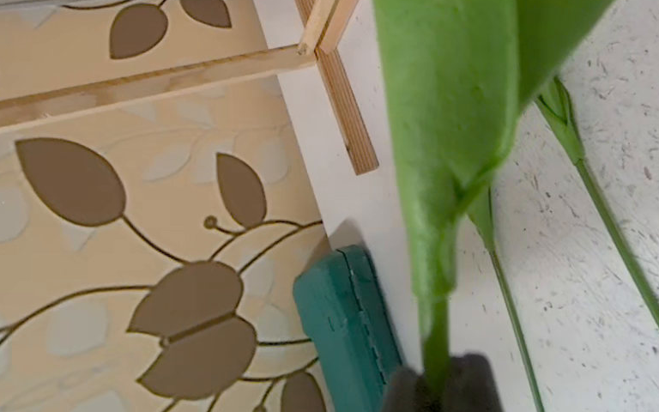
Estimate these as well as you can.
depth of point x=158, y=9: 897 mm.
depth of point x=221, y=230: 856 mm.
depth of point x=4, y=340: 779 mm.
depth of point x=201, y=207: 855 mm.
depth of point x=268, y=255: 865 mm.
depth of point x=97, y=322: 803 mm.
